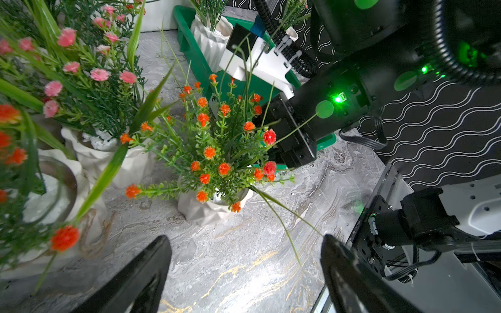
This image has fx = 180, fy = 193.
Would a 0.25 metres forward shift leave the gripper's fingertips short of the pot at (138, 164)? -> No.
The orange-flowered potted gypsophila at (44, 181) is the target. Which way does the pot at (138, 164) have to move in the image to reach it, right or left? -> Left.
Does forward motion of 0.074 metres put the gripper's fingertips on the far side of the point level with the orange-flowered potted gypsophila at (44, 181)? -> Yes.
